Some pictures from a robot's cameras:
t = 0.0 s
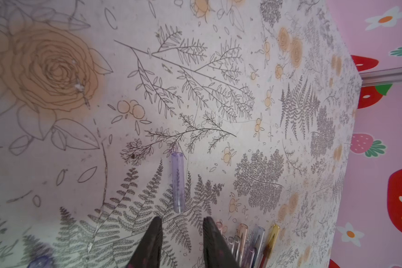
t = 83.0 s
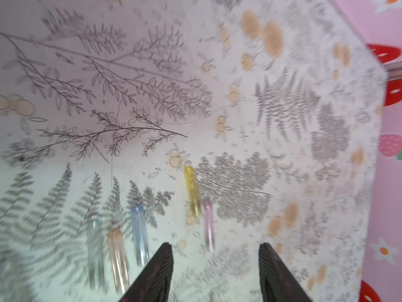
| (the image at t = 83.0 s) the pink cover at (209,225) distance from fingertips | 10.0 cm. |
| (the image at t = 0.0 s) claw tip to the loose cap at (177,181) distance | 3.8 cm. |
